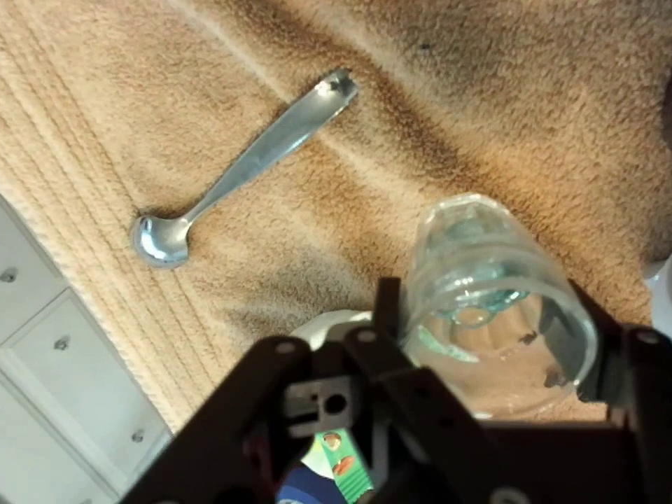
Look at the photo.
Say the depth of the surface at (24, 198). 36.5cm
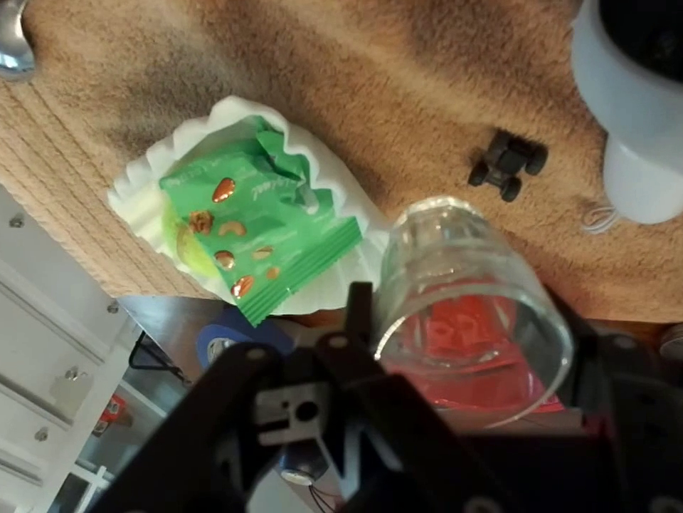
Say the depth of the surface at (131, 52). 26.4cm
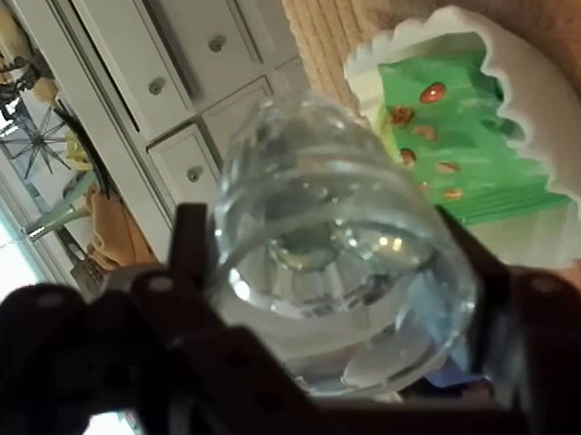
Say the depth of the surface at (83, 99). 159.6cm
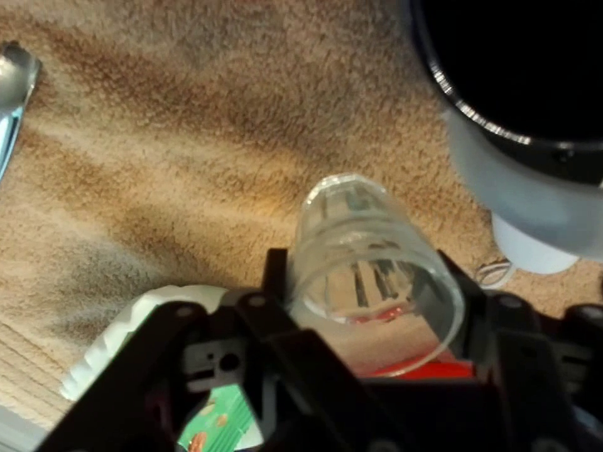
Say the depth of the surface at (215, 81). 18.5cm
